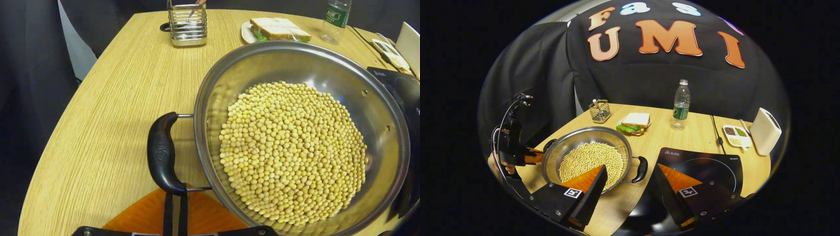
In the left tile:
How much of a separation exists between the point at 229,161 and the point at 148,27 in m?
0.43

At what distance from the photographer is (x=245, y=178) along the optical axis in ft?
0.58

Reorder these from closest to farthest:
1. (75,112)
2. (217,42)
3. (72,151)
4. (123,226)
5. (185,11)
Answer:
(123,226) → (72,151) → (75,112) → (185,11) → (217,42)

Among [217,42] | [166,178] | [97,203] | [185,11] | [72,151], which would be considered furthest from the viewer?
[217,42]

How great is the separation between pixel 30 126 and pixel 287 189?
2.250 ft

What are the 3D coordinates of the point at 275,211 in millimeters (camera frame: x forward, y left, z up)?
(154, -69, -103)

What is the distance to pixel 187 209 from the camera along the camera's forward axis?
10.4cm

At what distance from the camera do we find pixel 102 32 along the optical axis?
53.6 cm

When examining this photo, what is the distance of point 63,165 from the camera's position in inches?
6.88

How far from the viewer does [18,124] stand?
34.6 cm

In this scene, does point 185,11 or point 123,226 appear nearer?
point 123,226

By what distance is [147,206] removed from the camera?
0.338ft

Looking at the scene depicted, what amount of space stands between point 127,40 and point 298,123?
0.40 metres

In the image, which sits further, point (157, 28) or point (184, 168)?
point (157, 28)

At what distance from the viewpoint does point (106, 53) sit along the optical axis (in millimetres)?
336

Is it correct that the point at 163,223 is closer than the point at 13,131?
Yes

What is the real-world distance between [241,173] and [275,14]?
552 millimetres

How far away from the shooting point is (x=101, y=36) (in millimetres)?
546

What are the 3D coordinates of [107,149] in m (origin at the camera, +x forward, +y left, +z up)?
(0.199, 0.120, -0.047)

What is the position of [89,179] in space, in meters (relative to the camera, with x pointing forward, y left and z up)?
(0.169, 0.130, -0.085)

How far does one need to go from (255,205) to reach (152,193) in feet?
0.32

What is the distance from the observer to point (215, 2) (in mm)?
521

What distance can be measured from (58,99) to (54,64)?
0.14m
